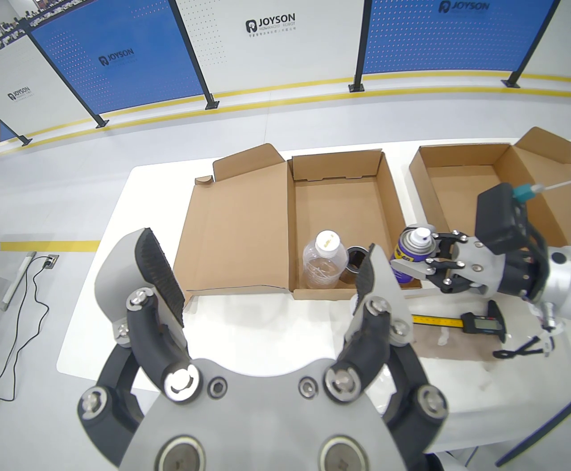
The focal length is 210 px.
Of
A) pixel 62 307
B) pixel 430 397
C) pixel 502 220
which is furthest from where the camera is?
pixel 62 307

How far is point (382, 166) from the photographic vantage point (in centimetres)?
47.8

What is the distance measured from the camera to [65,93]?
2.17 metres

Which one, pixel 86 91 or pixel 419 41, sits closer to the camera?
pixel 419 41

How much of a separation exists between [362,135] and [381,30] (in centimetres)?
86.1

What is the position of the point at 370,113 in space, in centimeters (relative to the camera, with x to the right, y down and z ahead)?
(88.3, -109.2, 182.6)

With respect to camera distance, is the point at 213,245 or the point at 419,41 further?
the point at 419,41

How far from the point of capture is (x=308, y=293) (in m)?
0.37

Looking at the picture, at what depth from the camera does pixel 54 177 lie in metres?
2.10

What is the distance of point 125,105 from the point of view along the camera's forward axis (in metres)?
2.34

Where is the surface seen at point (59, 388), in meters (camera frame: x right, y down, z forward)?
(-1.221, 0.875, 1.108)

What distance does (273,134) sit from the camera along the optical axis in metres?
1.89

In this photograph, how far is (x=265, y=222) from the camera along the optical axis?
450 millimetres

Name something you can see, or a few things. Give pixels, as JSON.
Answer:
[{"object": "dark jar", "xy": [356, 262]}, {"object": "clear bottle", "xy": [324, 262]}]

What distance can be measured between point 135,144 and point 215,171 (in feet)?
7.07

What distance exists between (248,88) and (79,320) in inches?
96.02

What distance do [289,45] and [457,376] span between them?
2406 mm

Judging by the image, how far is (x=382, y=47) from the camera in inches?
67.71
